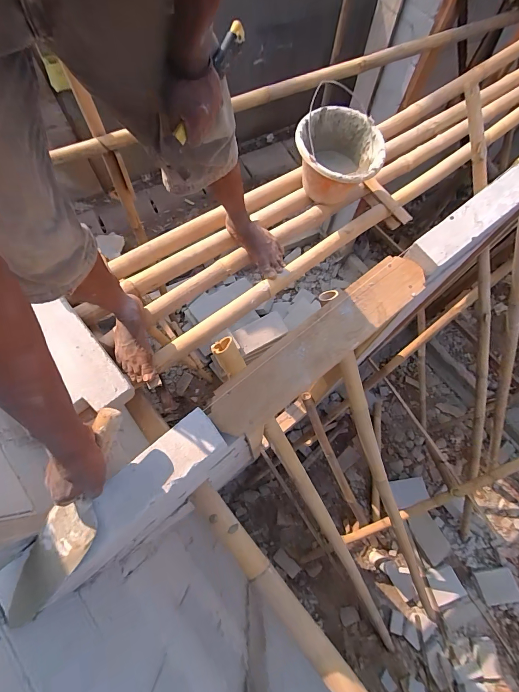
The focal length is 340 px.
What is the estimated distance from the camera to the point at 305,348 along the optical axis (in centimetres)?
67.9

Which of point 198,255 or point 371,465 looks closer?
point 198,255

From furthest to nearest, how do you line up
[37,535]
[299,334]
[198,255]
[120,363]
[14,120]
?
[198,255] → [120,363] → [299,334] → [37,535] → [14,120]

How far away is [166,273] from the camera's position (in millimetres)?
1035

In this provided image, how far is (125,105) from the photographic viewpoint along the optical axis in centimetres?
51.7

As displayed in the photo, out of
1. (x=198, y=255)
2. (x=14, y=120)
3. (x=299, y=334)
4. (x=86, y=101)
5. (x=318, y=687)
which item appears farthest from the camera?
(x=318, y=687)

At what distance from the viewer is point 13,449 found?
77.2 cm

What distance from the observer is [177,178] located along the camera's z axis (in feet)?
2.34

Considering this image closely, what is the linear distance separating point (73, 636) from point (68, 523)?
0.24 metres

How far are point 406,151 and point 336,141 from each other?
41.3cm

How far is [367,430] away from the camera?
1.22 m

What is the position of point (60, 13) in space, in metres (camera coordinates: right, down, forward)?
(-0.232, -0.389, 0.394)

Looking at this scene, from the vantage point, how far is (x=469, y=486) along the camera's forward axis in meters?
1.89

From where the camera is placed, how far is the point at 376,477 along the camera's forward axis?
1.46m

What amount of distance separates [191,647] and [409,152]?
1822mm

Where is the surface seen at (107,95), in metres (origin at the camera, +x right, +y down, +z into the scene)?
(-0.224, -0.369, 0.497)

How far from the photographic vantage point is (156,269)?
1031 millimetres

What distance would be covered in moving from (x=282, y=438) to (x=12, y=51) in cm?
99.8

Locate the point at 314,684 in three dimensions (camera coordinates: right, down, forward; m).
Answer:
(0.284, 1.751, 1.747)

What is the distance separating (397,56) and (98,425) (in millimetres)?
2277

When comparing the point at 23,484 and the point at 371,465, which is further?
the point at 371,465

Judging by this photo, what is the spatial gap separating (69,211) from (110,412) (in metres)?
0.32

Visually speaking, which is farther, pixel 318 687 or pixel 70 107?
pixel 318 687
